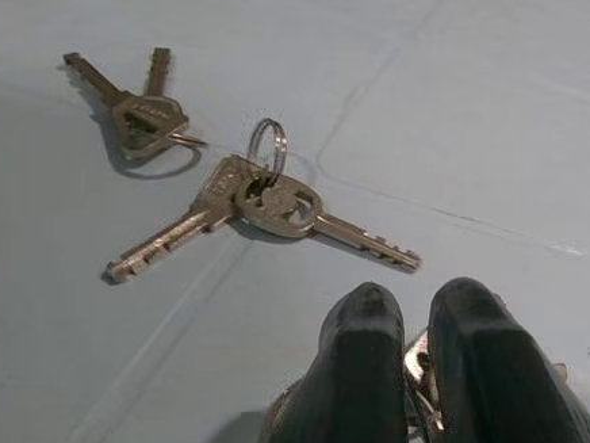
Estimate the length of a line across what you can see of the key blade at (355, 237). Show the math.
Real size: about 3.1 cm
Endpoints: (315, 220), (420, 264)
Size in pixels = sqrt((420 - 315)^2 + (264 - 220)^2) = 114 px
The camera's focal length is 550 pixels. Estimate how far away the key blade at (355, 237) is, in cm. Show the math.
Distance from the camera = focal length * real size / size in pixels = 550 * 3.1 / 114 = 15.0 cm
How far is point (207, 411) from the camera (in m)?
0.11
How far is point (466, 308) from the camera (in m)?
0.09
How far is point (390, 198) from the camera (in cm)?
16.8
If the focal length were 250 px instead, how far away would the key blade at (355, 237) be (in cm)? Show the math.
Distance from the camera = focal length * real size / size in pixels = 250 * 3.1 / 114 = 6.8 cm
